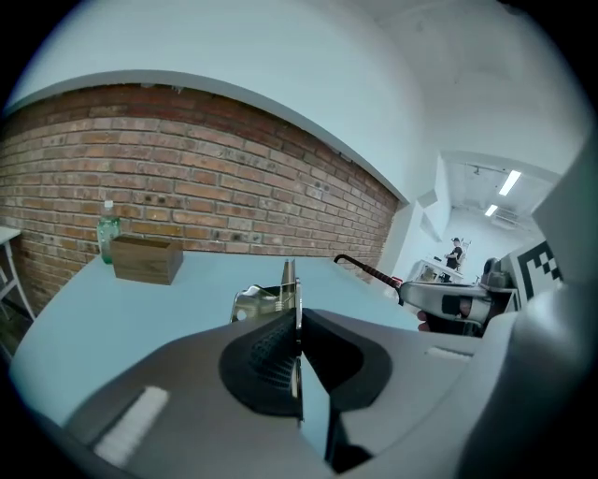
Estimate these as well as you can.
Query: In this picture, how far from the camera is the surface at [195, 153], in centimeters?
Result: 42.4 centimeters.
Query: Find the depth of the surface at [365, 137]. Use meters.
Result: 0.646 meters.
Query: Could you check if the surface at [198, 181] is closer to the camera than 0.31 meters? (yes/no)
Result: No.
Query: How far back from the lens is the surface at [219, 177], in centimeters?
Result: 50.3 centimeters.
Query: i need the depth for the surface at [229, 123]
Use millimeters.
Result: 443 millimeters.
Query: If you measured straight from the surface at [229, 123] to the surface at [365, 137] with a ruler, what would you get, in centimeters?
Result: 69.4 centimeters.
